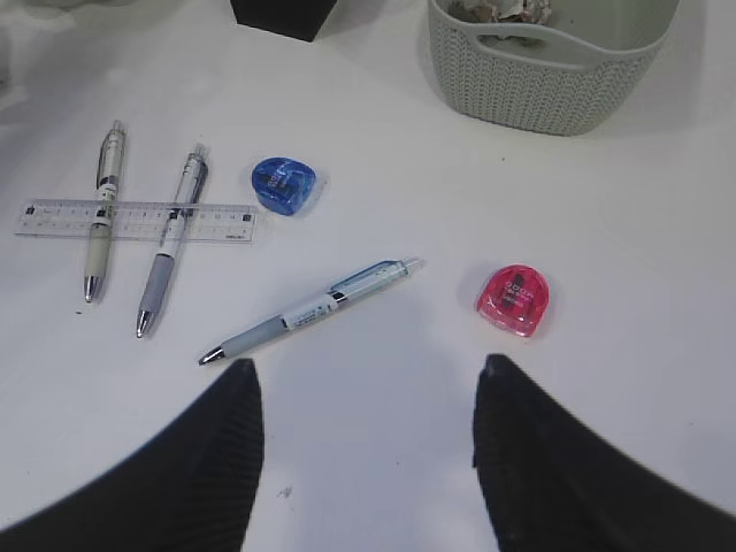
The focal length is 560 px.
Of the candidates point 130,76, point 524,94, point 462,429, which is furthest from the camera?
point 130,76

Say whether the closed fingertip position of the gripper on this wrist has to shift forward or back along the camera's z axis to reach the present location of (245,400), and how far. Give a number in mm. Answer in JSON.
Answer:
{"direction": "back", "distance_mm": 19}

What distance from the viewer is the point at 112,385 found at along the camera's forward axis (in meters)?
0.340

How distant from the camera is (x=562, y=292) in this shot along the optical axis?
354 millimetres

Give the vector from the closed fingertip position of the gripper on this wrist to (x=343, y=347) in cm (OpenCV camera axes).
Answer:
(-1.5, 3.1, 22.2)

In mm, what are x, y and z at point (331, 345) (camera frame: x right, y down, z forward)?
(-23, 56, 345)

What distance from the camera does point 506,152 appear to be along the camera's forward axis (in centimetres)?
40.7

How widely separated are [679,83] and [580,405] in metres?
0.266

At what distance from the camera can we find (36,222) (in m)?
0.396

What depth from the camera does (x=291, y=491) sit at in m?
0.308

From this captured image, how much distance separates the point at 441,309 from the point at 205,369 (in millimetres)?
148

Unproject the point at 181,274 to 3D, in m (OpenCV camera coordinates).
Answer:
(-0.124, 0.013, 0.373)

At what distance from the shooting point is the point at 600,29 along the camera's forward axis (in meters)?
0.453

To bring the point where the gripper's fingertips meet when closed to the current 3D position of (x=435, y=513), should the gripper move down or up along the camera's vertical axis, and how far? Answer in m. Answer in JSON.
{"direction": "down", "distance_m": 0.111}

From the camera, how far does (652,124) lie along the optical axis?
0.412 meters

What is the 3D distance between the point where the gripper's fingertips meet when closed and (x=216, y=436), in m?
0.041

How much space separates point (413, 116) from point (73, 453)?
0.314 metres

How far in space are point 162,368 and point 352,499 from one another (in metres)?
0.138

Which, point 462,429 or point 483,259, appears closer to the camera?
point 462,429

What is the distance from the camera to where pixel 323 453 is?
12.43 inches

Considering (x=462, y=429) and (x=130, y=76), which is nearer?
(x=462, y=429)

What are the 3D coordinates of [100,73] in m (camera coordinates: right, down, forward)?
(-0.220, -0.149, 0.465)

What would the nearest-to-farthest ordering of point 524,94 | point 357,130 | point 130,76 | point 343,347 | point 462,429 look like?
point 462,429 < point 343,347 < point 524,94 < point 357,130 < point 130,76

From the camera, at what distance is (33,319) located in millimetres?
364

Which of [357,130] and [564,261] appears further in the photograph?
[357,130]

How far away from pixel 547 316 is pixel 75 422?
0.287 m

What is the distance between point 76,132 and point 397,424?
327 millimetres
